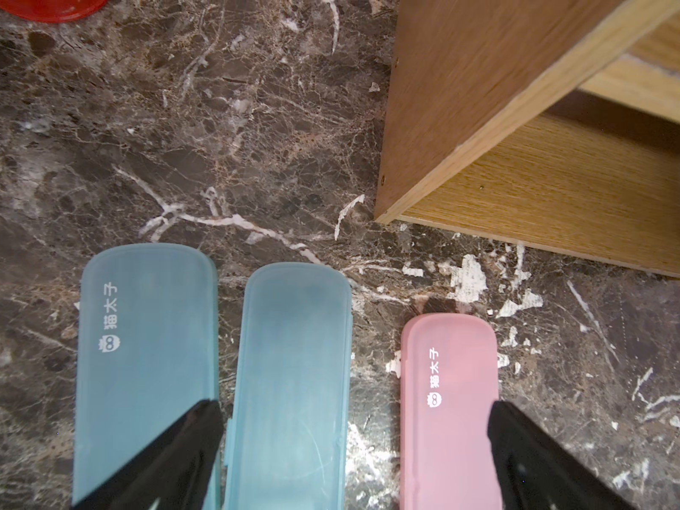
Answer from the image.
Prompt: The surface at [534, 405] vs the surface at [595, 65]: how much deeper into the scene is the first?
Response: 6.7 inches

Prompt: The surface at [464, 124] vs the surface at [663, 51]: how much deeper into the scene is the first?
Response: 1.8 inches

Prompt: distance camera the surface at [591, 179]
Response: 9.7 inches

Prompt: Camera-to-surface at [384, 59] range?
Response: 9.9 inches

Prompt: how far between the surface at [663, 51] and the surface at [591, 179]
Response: 9.3 inches

